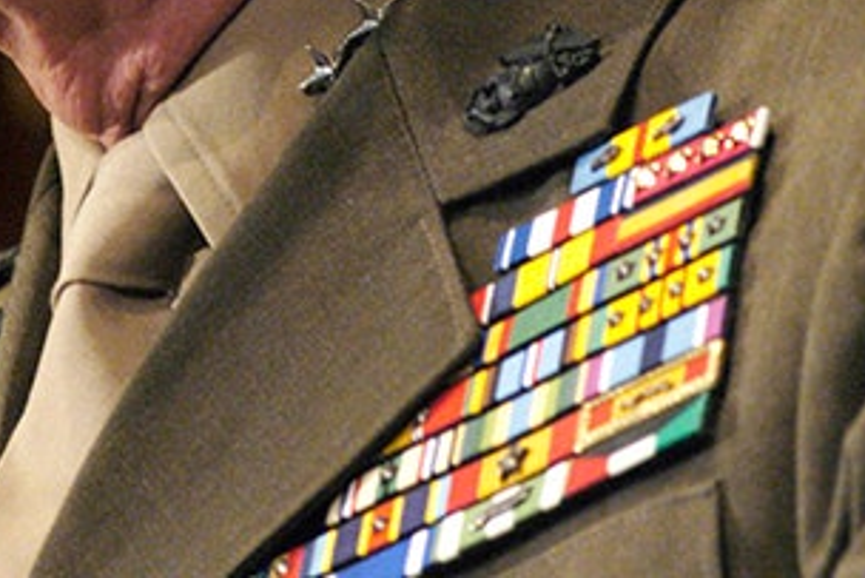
What's the camera depth reading for the multicolored ribbon bar at (x=613, y=240)? In mm, please.
Answer: About 992 millimetres.
Give the depth of the black pin on lapel at (x=530, y=78) relative to the camera. In mm, please.
Answer: About 1039 millimetres.
How far apart are the black pin on lapel at (x=530, y=78) and the multicolored ribbon bar at (x=613, y=240) in real space, point to point? In mm, please.
Answer: About 60 millimetres.
So how far away from us is the point at (x=527, y=155) in this picture? In mm, please.
Answer: About 1023 millimetres.
Guess how far the point at (x=641, y=271) is from the lens. In mm, please.
Answer: About 979 millimetres.
distance the point at (x=285, y=297) and the point at (x=527, y=155)
In mm, please.
Answer: About 59 millimetres.
dist the point at (x=641, y=271) to the point at (x=103, y=311)? In mm, please.
Answer: About 163 millimetres.
Say the depth of the point at (x=285, y=297). In mm, please.
Answer: About 1032 millimetres.
